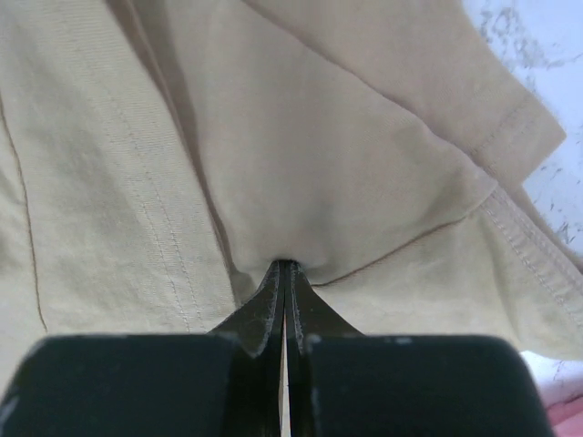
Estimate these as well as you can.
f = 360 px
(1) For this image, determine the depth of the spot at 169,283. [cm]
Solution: 15.0 centimeters
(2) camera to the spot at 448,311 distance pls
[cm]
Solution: 15.4 centimeters
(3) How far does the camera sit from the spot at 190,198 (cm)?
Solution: 13.4 centimeters
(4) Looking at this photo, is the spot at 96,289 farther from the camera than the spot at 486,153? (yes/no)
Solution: yes
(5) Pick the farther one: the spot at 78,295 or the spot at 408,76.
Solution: the spot at 78,295
